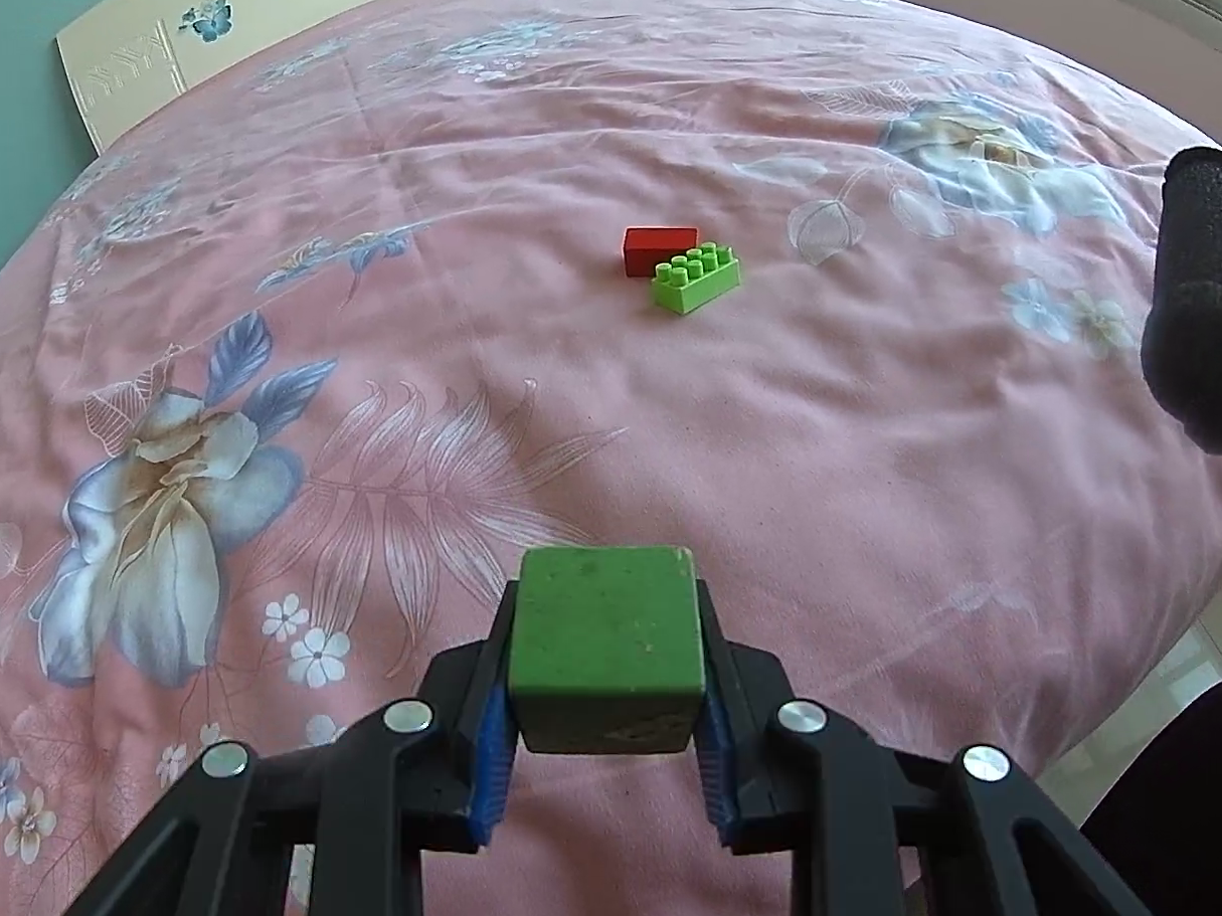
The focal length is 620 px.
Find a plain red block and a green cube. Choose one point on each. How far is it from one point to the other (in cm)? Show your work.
Plain red block: pixel (646, 246), depth ≈ 31.4 cm
Green cube: pixel (606, 655), depth ≈ 9.0 cm
Difference in the image plane ≈ 14.0 cm
Depth difference = 31.4 − 9.0 = 22.4 cm
Total distance = √(difference in the image plane² + depth difference²) = √(14.0² + 22.4²) = 26.4 cm
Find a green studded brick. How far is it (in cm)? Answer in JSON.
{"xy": [702, 273], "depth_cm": 29.2}
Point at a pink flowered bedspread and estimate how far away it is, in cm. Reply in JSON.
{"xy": [243, 446], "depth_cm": 27.5}
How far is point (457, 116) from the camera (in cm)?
53.4
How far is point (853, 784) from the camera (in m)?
0.06
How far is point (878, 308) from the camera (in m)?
0.28
